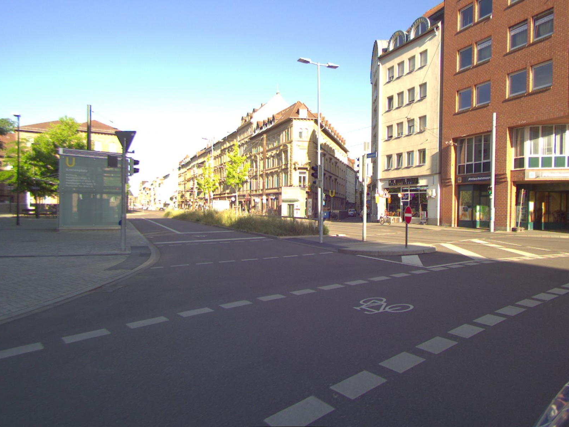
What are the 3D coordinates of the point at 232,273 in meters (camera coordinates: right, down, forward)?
(-1.30, 1.44, 8.85)

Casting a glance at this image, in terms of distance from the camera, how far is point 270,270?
9244 millimetres

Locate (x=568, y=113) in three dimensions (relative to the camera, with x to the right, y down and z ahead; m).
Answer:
(17.83, -6.03, 21.66)

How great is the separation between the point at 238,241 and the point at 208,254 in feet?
14.6

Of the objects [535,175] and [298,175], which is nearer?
[535,175]

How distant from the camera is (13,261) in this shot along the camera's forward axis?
10308mm

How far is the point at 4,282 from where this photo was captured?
7.63 metres

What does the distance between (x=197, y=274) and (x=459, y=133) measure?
27146 millimetres

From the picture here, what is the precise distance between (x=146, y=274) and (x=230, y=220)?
47.3ft

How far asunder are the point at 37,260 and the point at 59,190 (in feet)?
35.5

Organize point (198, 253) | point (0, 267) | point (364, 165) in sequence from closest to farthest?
point (0, 267)
point (198, 253)
point (364, 165)

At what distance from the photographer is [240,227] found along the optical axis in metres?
22.0

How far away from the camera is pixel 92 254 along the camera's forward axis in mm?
12128

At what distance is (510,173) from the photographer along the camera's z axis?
25068 millimetres

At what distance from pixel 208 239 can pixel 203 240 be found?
25cm

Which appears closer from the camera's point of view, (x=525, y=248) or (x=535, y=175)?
(x=525, y=248)

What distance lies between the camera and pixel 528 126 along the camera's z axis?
961 inches

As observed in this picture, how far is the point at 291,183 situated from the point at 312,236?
130ft

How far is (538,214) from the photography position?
2731 centimetres

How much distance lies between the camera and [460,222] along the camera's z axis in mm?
29461

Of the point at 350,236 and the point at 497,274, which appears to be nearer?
the point at 497,274

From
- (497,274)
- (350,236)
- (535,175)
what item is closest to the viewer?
(497,274)

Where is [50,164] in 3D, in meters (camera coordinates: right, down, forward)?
(-16.97, -3.45, 26.02)
